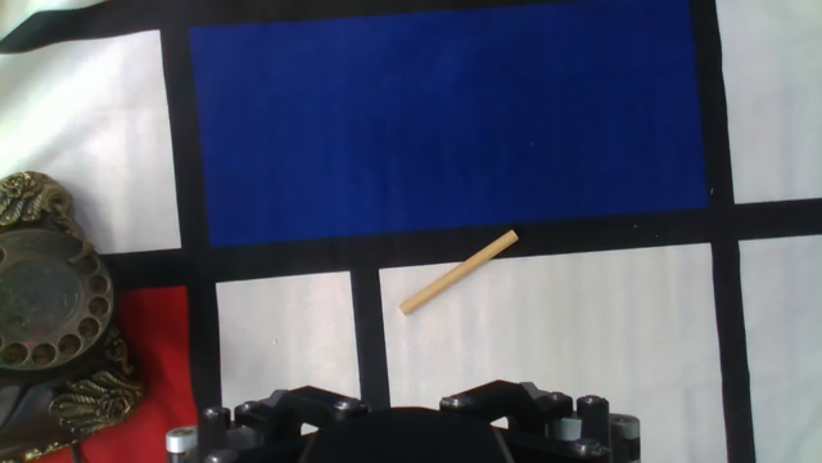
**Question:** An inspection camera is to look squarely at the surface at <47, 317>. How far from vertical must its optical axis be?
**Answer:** 43°

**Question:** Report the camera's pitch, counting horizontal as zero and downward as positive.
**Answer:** 89°

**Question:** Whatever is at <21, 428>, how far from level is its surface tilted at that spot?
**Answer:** 44°

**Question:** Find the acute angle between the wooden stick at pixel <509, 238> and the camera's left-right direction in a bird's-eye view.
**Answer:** 34°

